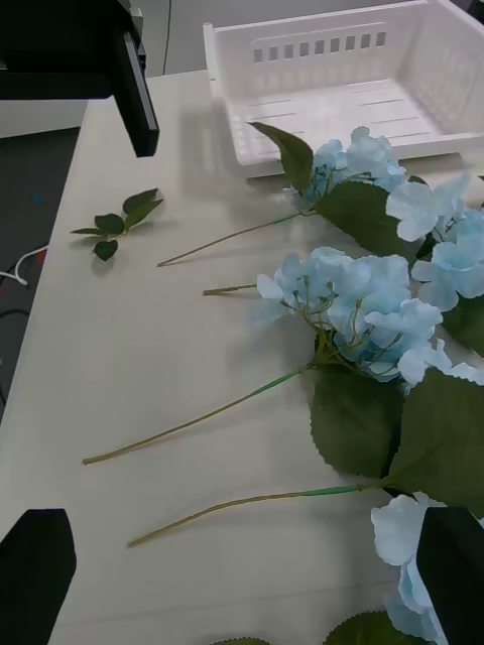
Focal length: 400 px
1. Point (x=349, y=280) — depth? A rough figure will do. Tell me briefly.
Depth: 320 mm.
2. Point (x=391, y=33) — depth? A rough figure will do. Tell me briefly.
Depth: 626 mm.
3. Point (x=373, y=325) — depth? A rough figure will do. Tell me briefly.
Depth: 315 mm.
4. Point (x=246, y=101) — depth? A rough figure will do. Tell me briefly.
Depth: 673 mm.
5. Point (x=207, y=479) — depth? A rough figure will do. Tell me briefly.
Depth: 318 mm.
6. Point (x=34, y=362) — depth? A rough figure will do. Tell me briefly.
Depth: 400 mm.
